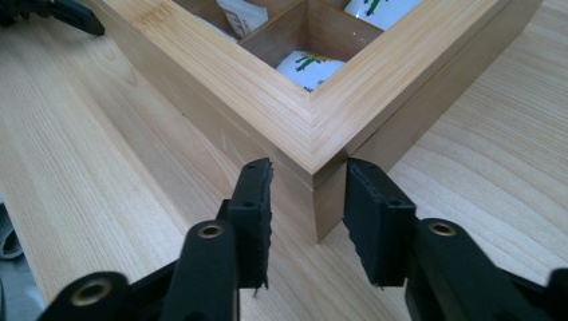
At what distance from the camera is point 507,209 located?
160mm

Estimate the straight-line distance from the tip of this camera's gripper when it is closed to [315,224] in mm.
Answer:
21

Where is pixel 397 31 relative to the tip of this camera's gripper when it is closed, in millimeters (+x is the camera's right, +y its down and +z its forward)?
(37, -58, 3)

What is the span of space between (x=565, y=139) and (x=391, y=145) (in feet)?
0.421

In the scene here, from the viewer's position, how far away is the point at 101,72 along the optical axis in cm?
26.3

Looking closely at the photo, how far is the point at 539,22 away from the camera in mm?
225

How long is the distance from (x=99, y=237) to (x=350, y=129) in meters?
0.173

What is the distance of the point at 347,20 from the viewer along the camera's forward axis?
145 millimetres

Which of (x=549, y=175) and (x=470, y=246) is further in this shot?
(x=549, y=175)

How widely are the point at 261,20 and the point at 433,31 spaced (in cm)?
9.4

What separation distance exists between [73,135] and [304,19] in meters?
0.200

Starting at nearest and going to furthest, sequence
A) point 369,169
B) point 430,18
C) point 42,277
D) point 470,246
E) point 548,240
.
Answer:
point 470,246 → point 369,169 → point 430,18 → point 548,240 → point 42,277

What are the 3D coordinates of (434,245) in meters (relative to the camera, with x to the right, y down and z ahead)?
(0.032, 0.018, 0.061)

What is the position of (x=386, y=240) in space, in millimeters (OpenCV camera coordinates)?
(25, 20, 71)

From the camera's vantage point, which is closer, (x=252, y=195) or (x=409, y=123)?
(x=252, y=195)

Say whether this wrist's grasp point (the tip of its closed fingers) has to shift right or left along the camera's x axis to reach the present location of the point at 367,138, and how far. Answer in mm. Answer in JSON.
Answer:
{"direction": "right", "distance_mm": 18}

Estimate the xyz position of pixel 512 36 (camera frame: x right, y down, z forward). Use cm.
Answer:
(16.2, -8.8, 20.5)

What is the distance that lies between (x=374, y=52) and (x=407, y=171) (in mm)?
92

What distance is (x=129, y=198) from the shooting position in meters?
0.194

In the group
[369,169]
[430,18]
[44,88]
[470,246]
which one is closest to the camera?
[470,246]

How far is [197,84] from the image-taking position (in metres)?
0.110

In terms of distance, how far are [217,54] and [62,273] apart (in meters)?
0.167

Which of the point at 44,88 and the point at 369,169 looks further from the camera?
the point at 44,88

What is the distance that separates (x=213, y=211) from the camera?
0.595 ft

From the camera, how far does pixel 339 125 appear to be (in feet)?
0.327

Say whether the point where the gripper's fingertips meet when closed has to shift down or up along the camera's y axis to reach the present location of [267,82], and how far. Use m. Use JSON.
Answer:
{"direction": "up", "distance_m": 0.032}

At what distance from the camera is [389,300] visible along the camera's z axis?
14.6cm
